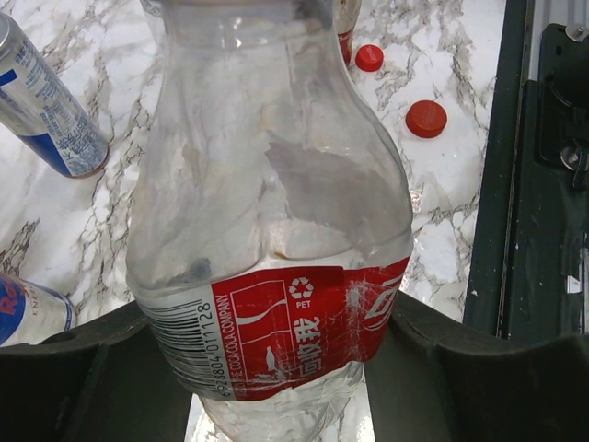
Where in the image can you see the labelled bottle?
(267, 203)

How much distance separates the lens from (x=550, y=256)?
325 mm

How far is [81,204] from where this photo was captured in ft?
1.063

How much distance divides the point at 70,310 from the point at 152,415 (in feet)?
0.771

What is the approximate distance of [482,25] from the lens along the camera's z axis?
0.430m

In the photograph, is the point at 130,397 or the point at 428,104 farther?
the point at 428,104

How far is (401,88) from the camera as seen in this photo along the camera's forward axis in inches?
15.28

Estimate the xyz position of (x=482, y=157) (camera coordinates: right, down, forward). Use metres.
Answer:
(0.187, -0.068, 0.360)

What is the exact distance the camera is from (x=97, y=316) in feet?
0.947

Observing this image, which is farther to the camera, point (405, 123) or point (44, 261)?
point (405, 123)

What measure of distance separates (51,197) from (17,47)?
5.55 inches

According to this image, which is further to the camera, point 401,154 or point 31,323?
point 401,154

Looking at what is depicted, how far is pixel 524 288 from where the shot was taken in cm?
31.4

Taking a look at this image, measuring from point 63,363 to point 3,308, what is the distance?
20.3 cm

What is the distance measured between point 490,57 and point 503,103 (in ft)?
0.209

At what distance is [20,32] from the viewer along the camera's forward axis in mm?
230

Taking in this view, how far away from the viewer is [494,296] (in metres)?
0.314

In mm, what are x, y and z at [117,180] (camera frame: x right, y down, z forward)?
(-168, -42, 335)
